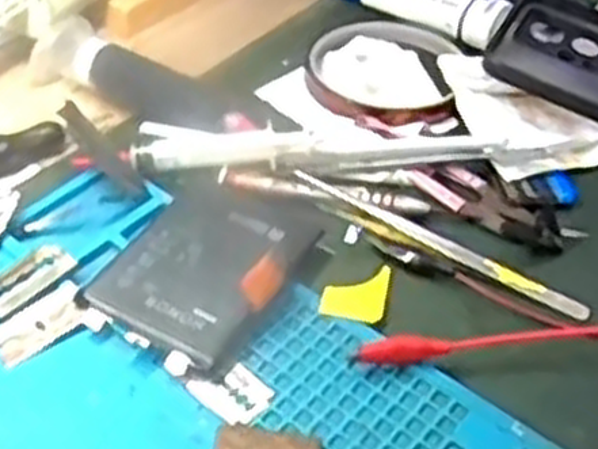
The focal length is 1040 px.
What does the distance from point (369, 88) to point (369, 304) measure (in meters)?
0.15

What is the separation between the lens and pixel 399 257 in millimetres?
443

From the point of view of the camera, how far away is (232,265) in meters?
0.42

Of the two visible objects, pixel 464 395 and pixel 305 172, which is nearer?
pixel 464 395

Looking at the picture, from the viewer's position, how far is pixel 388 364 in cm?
39.8

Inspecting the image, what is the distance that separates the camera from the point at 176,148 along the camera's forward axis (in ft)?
1.54

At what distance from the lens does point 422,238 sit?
17.58 inches

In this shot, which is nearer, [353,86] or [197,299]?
[197,299]

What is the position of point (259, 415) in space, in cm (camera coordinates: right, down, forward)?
(-1.4, 6.8, 38.0)

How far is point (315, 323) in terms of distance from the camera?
415mm

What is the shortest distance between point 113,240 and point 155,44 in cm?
17.2

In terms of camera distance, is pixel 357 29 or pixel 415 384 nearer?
pixel 415 384

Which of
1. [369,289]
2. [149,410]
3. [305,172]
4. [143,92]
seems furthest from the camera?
[143,92]

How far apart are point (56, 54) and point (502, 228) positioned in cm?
24.4

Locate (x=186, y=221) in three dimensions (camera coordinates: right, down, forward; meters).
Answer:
(-0.048, -0.001, 0.440)

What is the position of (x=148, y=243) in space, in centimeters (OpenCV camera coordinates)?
(-6.2, 0.8, 42.9)

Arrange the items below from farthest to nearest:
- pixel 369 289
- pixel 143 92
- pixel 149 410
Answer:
pixel 143 92
pixel 369 289
pixel 149 410

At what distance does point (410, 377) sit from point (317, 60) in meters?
0.21

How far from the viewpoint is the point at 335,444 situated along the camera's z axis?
14.71 inches

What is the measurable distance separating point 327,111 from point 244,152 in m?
0.06

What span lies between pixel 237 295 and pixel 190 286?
0.02m

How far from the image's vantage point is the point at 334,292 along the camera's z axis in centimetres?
42.5

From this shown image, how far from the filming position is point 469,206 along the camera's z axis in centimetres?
46.9
